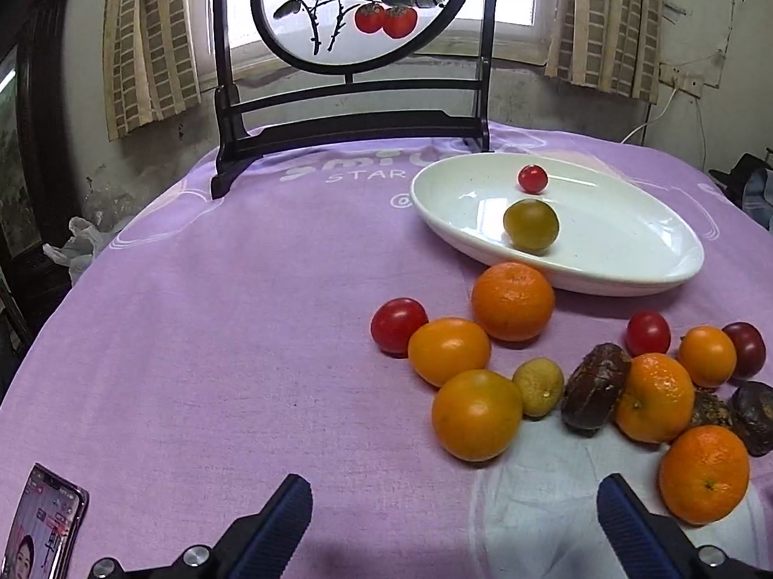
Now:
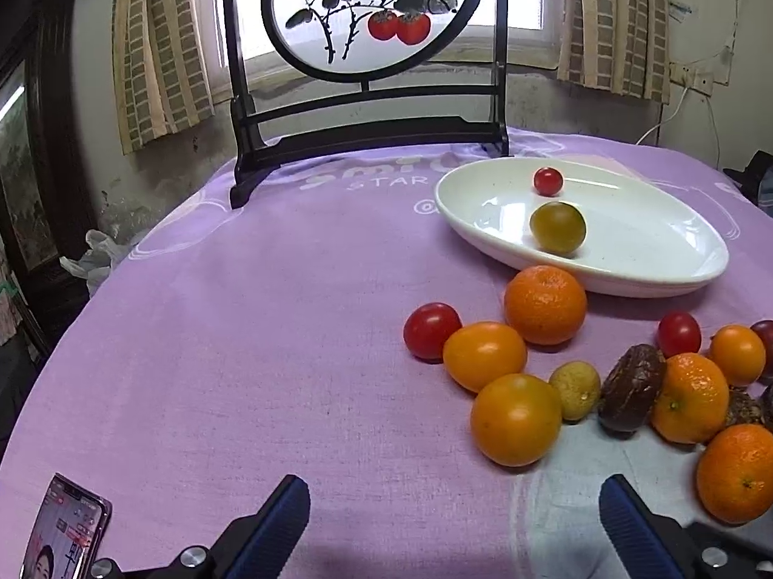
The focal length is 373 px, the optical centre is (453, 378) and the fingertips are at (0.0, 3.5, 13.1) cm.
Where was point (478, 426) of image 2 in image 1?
[437, 420]
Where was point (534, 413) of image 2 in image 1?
[493, 409]
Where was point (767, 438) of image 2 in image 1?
[731, 440]
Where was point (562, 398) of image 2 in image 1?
[523, 395]
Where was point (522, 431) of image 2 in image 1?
[481, 427]
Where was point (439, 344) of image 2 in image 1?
[404, 339]
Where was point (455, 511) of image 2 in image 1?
[414, 503]
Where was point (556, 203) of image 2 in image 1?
[530, 200]
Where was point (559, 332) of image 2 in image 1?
[525, 329]
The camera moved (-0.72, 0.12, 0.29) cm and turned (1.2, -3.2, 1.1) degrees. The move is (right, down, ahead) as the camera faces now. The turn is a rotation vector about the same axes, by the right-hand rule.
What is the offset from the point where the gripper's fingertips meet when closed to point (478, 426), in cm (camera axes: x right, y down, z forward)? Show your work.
In image 1: (437, 420)
Lens distortion: small
Without the rotation = (437, 420) rotated by (-1.2, 3.2, -1.1) degrees = (459, 428)
Parallax in x = 459 - 478 = -19 px
Pixels from centre = 459 - 453 = 6 px
Depth = (focal length · move right - pixels from centre · move ahead) / parallax = (373 · (-0.72) - 6 · 0.29) / (-19) = (-268.56 - 1.74) / (-19) = -270.3 / (-19) = 14.2 cm
Right of the camera = (x - centre x) · depth / focal length = (478 - 453) · 14.2 / 373 = 1.0 cm
Down from the camera = (y - centre y) · depth / focal length = (426 - 378) · 14.2 / 373 = 1.8 cm
From the fingertips = (right, down, depth) - fingertips = (1.0, 1.8, 14.2) - (0.0, 3.5, 13.1) = (1.0, -1.7, 1.1) cm
Between the fingers? no
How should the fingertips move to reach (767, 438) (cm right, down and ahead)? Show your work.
In image 1: (731, 440)
Lens distortion: too large to triangulate
Depth by eye ≈ 11.6 cm
Right of the camera ≈ 13.5 cm
Down from the camera ≈ 2.6 cm
From the fingertips = (right, down, depth) - fingertips = (13.5, 2.6, 11.6) - (0.0, 3.5, 13.1) = (13.5, -0.9, -1.5) cm
Between the fingers? no
